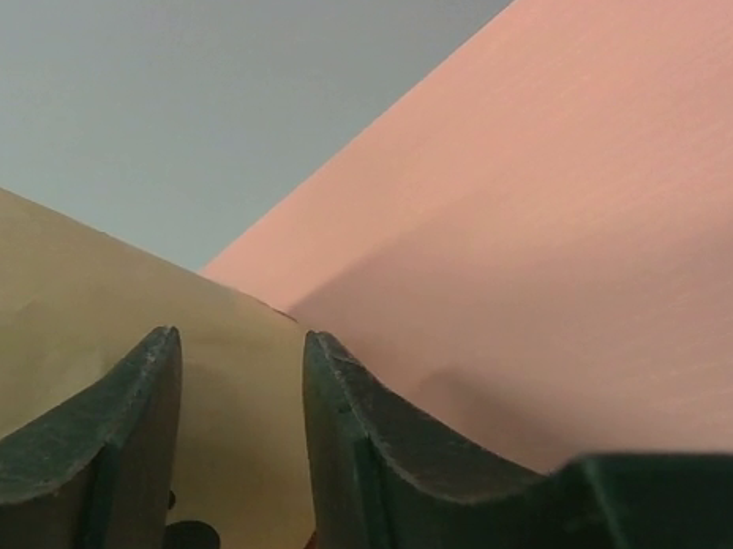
1. Depth of the point at column 651, row 373 from the viewer? Reply in plain English.
The estimated depth of the point at column 651, row 373 from the camera is 11.9 cm.
2. Depth reading at the point at column 518, row 398? Reply in plain English.
The point at column 518, row 398 appears at a camera distance of 13.8 cm.
3. Are the camera and the point at column 702, row 243 separated by more than 7 cm? True or false?
true
4. does the point at column 29, row 229 sit further than 6 cm away from the lens
True or false?
true
5. What's the depth of the point at column 436, row 305 in this frame? Reply in plain English.
From the look of it, the point at column 436, row 305 is 16.8 cm from the camera.
6. Give the depth of the point at column 270, row 147 relative to the camera. Reply in plain English.
Measured from the camera, the point at column 270, row 147 is 47.2 cm away.
